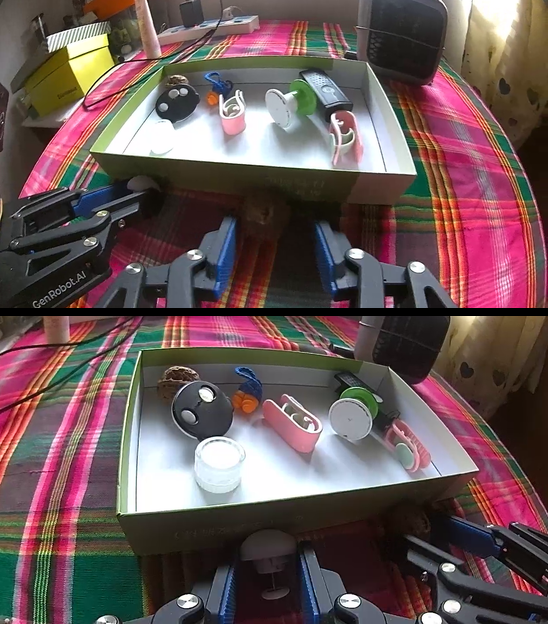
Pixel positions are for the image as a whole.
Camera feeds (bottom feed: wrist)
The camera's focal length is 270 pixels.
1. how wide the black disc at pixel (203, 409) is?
4.1 centimetres
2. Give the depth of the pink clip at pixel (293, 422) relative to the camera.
17.4 centimetres
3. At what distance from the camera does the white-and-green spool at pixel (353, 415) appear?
18.8 centimetres
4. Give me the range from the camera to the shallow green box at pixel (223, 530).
11.3 centimetres
